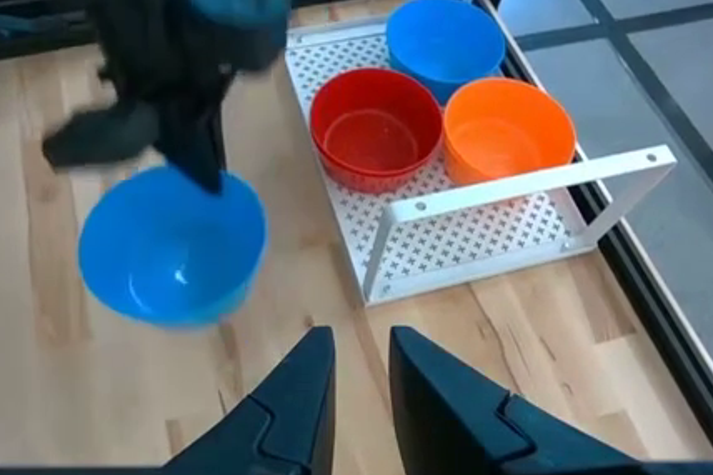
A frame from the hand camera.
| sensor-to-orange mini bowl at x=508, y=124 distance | 53 centimetres. |
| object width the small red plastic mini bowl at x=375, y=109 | 12 centimetres. |
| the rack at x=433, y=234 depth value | 49 centimetres. |
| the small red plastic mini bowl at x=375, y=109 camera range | 53 centimetres. |
